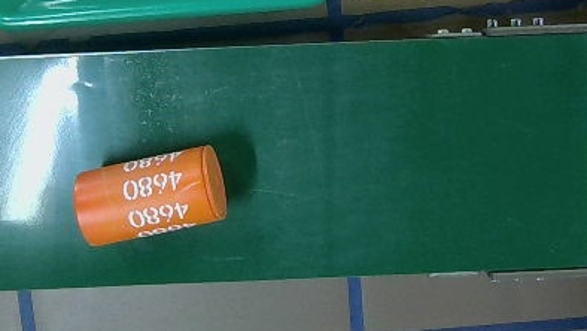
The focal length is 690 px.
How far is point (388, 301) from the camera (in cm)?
52.3
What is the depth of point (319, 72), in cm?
42.9
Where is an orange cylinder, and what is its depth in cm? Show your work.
Pixel: (175, 190)
Endpoints: (77, 212), (222, 181)
Span in the image = sqrt((222 - 77)**2 + (212 - 181)**2) = 148 px
Real span ~ 8.8 cm
Distance = focal length * real span / span in the image = 690 * 8.8 / 148 = 41.0 cm
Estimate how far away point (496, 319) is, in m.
0.525
